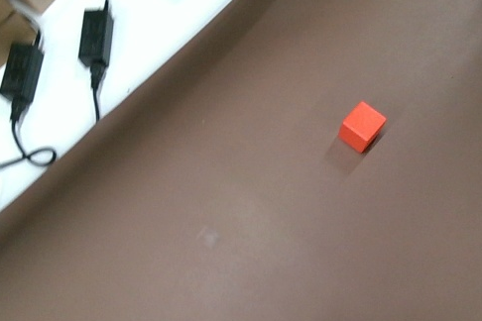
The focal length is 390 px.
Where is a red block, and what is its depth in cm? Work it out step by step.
Pixel: (361, 126)
Opposite edges: (348, 144), (374, 109)
Span in the image = √((374 - 348)² + (144 - 109)²) = 44 px
Real span ≈ 6.5 cm
Distance from the camera = focal length × real span / span in the image = 390 × 6.5 / 44 = 57.6 cm
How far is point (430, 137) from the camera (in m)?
0.615
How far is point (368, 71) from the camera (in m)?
0.651
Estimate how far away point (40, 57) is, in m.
0.638
